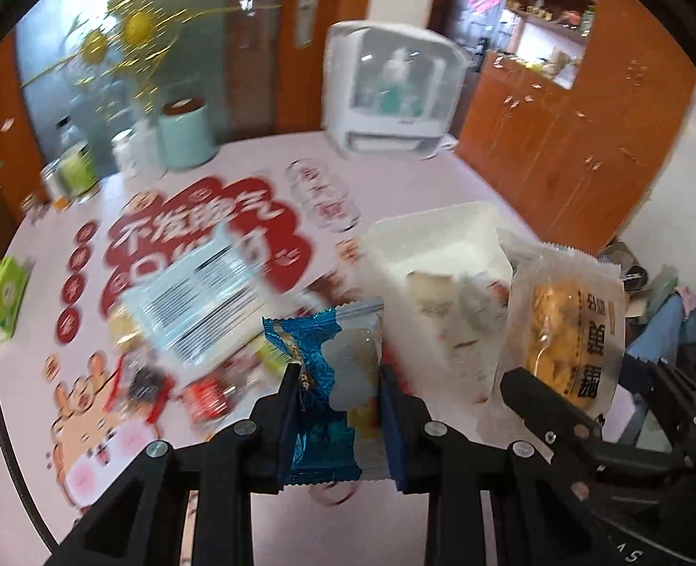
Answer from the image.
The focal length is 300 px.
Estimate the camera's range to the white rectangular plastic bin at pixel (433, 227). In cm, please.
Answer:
38.5 cm
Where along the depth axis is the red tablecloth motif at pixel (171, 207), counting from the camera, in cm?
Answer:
42.9 cm
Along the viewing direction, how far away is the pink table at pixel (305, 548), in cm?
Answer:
18.6 cm
